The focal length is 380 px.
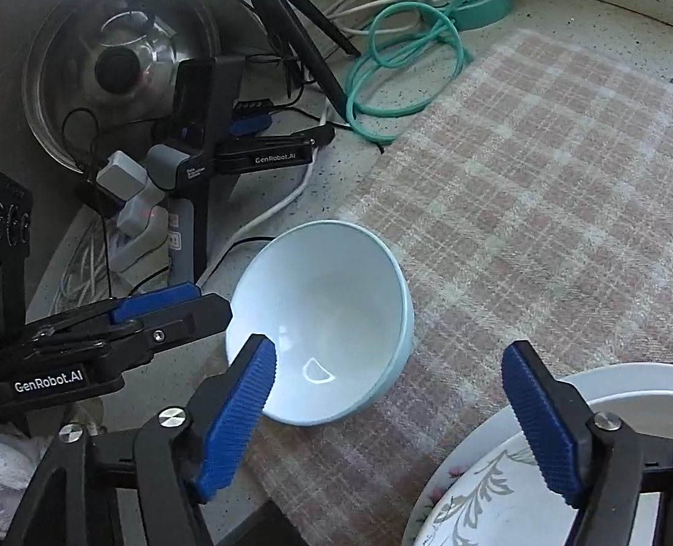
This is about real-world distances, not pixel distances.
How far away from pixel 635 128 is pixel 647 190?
5.4 cm

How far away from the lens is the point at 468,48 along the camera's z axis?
0.333 m

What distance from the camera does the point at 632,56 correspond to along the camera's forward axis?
235 mm

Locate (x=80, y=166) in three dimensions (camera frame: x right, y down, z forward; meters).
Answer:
(-0.324, -0.123, 0.381)

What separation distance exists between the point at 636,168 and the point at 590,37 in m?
0.202

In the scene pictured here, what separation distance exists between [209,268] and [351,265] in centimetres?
20.1

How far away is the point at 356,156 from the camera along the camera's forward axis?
0.343 m

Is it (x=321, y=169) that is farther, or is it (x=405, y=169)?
(x=321, y=169)

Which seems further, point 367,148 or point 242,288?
point 367,148

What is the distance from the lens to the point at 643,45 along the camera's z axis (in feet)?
0.758

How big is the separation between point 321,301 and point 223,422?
154mm

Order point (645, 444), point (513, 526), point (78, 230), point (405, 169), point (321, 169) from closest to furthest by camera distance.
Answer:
point (645, 444) < point (513, 526) < point (405, 169) < point (321, 169) < point (78, 230)

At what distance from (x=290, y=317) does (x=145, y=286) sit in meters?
0.277

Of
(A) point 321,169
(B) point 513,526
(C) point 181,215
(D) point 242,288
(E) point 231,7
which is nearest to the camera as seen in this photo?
(B) point 513,526

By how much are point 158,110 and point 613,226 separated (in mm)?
548

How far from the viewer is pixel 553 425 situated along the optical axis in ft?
0.234

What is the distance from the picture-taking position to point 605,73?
21.4 centimetres

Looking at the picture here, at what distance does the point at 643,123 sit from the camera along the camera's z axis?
0.186 metres

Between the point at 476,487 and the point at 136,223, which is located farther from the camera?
the point at 136,223

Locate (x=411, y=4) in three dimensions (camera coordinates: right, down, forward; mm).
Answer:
(63, -249, 284)

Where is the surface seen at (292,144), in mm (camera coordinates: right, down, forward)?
(-38, -106, 303)

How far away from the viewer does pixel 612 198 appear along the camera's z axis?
18.6cm

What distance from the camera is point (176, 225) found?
334mm
